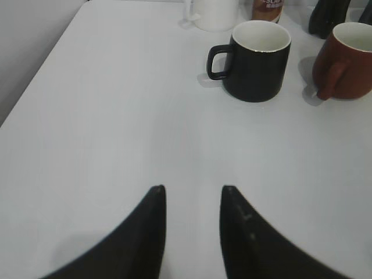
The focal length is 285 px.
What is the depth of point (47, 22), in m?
0.556
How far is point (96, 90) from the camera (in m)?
0.438
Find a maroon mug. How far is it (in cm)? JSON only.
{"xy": [346, 60], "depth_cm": 37.9}
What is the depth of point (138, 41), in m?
0.533
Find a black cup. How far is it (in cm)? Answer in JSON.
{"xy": [257, 60], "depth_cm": 37.6}
